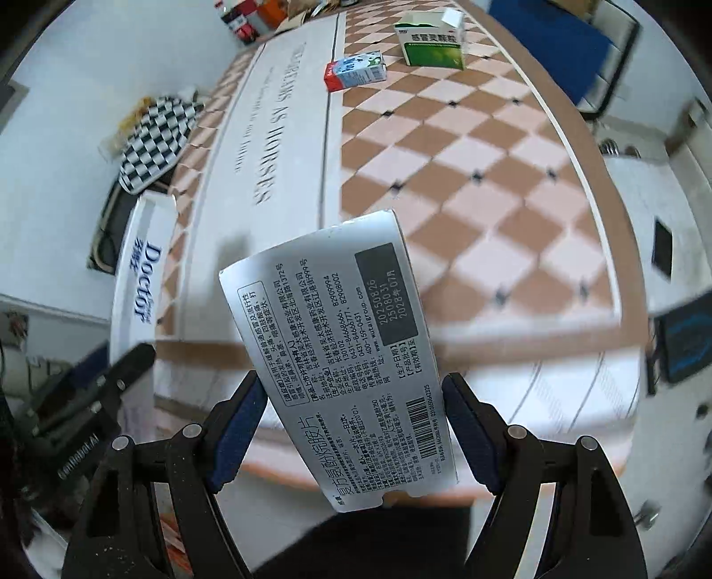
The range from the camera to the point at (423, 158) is twenty-four centimetres.
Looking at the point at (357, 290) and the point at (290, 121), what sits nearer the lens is the point at (357, 290).
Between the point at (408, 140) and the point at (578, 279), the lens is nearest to the point at (578, 279).
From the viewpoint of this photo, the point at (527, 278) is nineteen centimetres away.
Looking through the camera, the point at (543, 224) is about nineteen centimetres away.
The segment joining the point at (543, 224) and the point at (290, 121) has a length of thirty-four centimetres.
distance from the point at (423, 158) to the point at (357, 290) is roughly twenty centimetres
